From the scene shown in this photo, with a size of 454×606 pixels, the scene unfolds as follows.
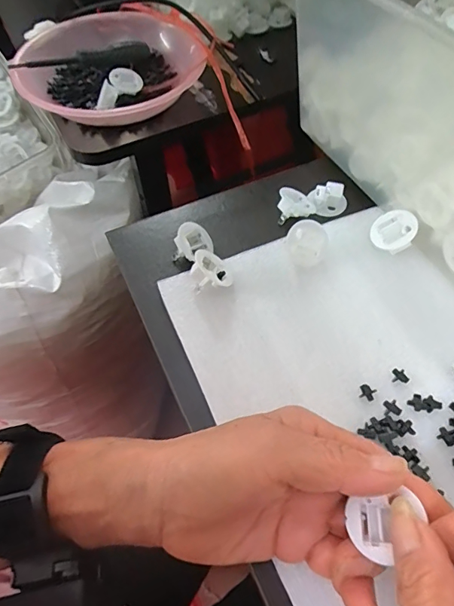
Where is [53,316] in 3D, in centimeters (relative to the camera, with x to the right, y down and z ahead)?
(-20.2, 1.6, 50.9)

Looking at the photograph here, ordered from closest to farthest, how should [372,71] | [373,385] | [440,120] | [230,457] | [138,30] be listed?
[230,457], [373,385], [440,120], [372,71], [138,30]

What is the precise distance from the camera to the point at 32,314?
499 millimetres

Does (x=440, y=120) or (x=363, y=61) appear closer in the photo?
(x=440, y=120)

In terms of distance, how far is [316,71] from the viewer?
382 mm

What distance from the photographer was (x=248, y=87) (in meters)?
0.463

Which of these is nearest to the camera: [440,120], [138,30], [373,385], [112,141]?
[373,385]

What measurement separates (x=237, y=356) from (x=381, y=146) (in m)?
0.203

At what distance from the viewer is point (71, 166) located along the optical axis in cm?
53.4

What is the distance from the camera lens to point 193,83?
17.79 inches

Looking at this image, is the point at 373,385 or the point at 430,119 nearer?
the point at 373,385

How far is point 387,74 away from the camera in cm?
35.1

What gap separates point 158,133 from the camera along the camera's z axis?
44.9 cm

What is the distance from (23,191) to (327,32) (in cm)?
38.3

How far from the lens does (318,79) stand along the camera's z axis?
380mm

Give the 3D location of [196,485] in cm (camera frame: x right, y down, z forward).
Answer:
(-1.3, 7.9, 19.0)

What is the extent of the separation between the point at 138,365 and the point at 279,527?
0.564 meters

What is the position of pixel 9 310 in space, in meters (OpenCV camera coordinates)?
(-0.244, 0.008, 0.489)

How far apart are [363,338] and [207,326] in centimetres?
10.5

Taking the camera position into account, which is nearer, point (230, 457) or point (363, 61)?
point (230, 457)

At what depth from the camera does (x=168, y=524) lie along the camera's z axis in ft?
0.652

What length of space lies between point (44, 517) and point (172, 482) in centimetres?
7.0

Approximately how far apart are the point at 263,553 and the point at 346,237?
0.740 feet
